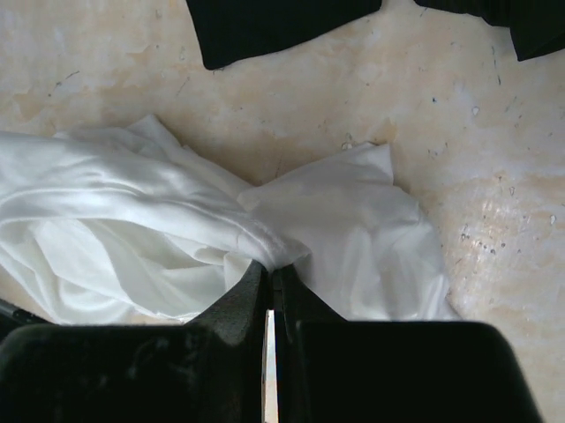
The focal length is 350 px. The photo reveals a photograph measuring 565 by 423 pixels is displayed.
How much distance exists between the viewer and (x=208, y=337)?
34 millimetres

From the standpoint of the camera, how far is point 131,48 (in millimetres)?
296

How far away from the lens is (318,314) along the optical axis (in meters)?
0.085

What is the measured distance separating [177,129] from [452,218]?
22.9cm

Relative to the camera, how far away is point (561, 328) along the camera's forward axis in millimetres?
228

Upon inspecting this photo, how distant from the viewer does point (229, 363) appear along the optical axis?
0.040 meters

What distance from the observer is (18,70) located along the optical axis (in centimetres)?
34.4

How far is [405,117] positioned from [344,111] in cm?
4.2

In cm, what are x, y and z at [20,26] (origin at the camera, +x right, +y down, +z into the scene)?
(-25.4, -18.2, 33.2)

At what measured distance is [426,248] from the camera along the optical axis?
22.0cm

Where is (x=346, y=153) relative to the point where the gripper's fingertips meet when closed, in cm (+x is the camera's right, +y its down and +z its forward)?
(5.0, -6.4, 10.1)

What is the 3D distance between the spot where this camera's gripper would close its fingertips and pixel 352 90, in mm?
152

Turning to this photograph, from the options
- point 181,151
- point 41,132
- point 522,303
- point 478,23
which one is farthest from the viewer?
point 41,132

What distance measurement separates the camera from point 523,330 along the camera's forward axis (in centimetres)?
23.6

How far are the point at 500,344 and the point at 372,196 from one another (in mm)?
192

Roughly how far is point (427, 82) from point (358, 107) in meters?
0.047

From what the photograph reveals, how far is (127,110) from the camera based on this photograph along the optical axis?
0.309m

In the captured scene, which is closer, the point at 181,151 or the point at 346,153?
the point at 346,153

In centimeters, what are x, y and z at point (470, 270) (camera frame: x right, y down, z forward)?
(13.1, 3.9, 24.0)

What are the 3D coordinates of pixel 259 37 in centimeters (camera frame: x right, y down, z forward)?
(-1.7, -13.0, 25.1)

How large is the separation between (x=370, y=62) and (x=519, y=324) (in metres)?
0.208

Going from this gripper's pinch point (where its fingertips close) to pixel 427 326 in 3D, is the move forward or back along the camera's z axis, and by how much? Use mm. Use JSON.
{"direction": "back", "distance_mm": 114}

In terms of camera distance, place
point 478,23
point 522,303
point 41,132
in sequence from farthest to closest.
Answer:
point 41,132, point 522,303, point 478,23

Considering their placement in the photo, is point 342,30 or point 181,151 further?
point 181,151

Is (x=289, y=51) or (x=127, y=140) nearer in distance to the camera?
(x=289, y=51)

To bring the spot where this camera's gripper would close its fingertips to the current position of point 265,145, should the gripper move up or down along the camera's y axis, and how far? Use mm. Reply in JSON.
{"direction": "up", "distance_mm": 74}

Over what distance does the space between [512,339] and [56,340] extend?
28.5 centimetres
